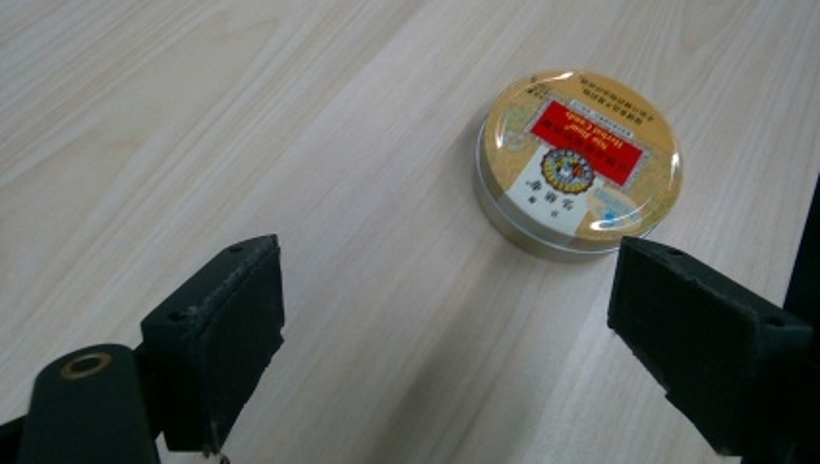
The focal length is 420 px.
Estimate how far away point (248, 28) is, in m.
0.189
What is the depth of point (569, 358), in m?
0.142
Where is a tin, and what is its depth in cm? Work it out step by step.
Pixel: (577, 161)
Endpoints: (476, 162), (681, 162)
Apparent size = 681 - 476 = 205 px
True size ~ 7.1 cm
Depth = focal length * true size / apparent size = 420 * 7.1 / 205 = 14.5 cm
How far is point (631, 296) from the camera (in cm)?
8.9
